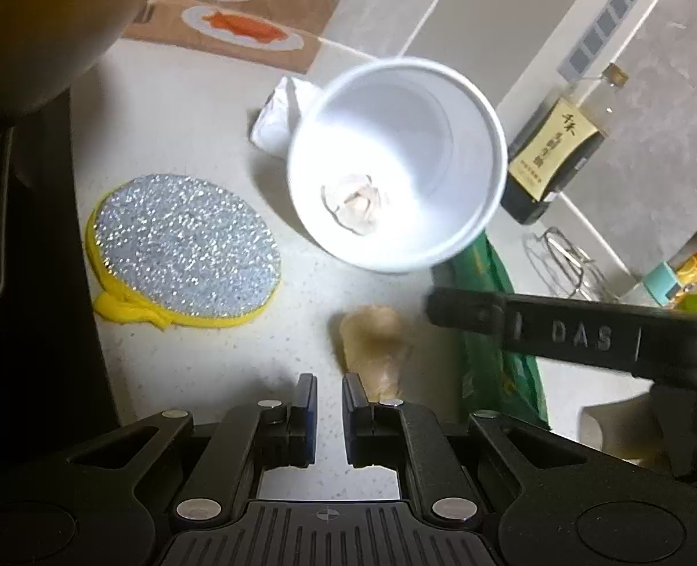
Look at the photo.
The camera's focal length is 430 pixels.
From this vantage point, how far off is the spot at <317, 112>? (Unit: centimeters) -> It's about 25.6 centimeters away.
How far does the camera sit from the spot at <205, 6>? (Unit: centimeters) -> Its depth is about 39.3 centimeters.
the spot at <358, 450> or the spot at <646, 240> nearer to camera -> The spot at <358, 450> is the nearer one.
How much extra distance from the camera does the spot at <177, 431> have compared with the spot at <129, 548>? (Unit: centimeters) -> Estimated 3.6 centimeters.
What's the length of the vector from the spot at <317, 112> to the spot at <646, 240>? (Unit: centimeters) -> Roughly 55.5 centimeters.
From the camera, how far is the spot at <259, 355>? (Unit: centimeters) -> I'd say 21.2 centimeters.
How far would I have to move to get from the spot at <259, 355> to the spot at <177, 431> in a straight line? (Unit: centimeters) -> Just about 13.0 centimeters.
